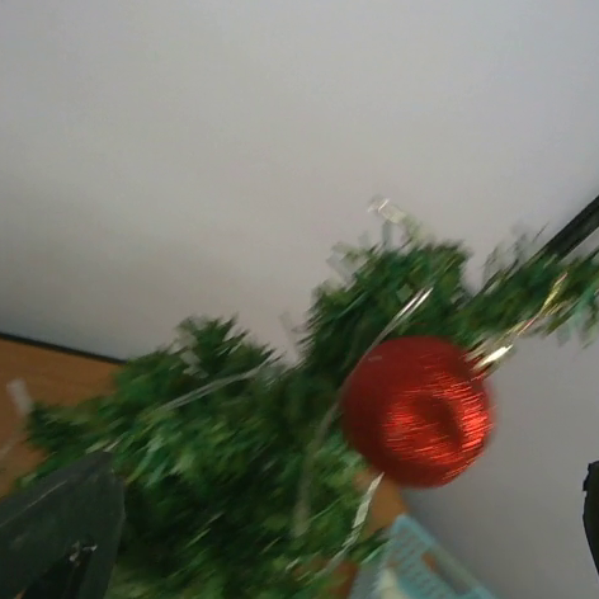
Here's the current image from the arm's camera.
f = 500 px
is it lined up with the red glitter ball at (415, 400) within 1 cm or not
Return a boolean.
false
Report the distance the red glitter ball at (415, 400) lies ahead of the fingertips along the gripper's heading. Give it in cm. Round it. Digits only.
6
